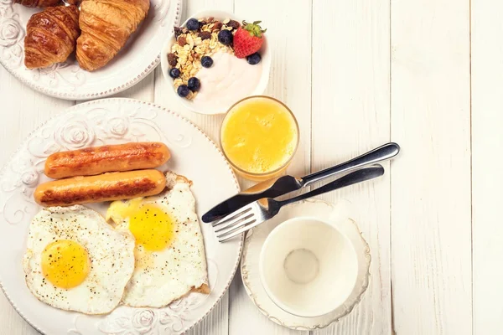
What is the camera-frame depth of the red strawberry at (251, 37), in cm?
85.1
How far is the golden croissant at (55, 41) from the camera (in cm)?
88.5
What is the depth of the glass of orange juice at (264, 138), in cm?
85.4
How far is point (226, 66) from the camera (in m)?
0.88
